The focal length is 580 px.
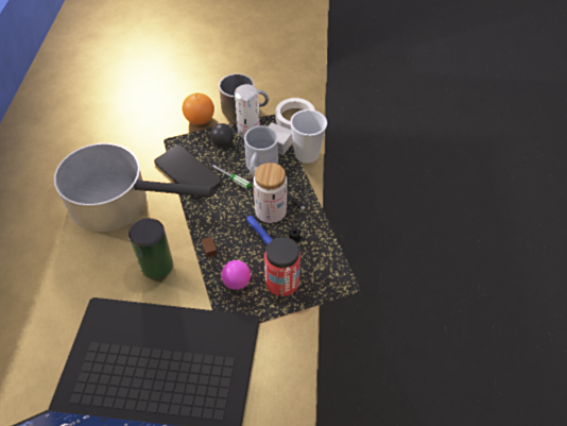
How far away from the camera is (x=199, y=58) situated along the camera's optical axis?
1.594 meters

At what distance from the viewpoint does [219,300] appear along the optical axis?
114.3cm

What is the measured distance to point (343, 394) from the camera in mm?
1781

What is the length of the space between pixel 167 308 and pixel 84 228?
0.279 meters

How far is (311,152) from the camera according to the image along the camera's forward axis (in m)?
1.328

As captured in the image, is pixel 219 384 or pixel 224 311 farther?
pixel 224 311

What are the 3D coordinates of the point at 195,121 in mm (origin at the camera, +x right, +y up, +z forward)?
(-210, 220, 1401)

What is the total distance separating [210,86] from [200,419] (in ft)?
2.839

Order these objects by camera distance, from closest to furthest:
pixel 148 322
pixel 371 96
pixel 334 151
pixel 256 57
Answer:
pixel 148 322 → pixel 256 57 → pixel 334 151 → pixel 371 96

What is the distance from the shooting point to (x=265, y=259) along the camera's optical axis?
42.60 inches

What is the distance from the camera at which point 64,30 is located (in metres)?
1.664

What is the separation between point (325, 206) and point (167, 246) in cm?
116.5

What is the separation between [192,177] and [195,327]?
0.374 metres

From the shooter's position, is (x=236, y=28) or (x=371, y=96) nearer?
(x=236, y=28)

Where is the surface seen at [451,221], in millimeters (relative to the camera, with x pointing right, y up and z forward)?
(643, -33, 2183)

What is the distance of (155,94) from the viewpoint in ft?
4.940

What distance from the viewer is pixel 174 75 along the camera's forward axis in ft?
5.085
